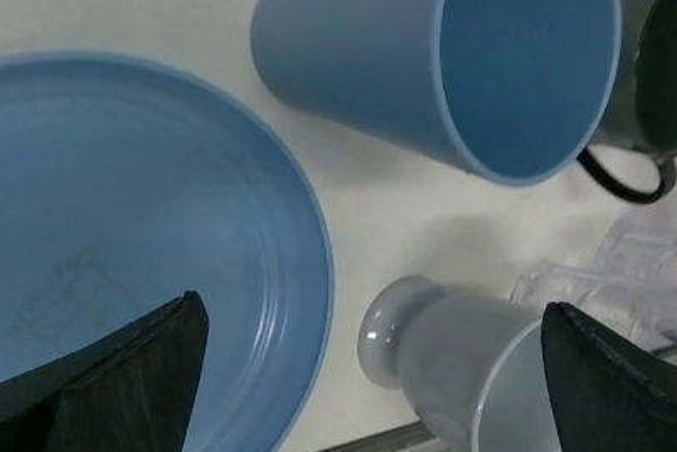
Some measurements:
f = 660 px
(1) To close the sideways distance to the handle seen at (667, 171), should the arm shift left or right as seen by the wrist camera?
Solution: right
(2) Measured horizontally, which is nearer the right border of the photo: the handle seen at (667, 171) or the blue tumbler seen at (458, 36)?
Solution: the handle
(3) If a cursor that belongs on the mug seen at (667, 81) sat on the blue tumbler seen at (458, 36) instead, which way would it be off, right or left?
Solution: left
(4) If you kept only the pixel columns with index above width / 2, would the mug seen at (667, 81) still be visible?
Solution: yes
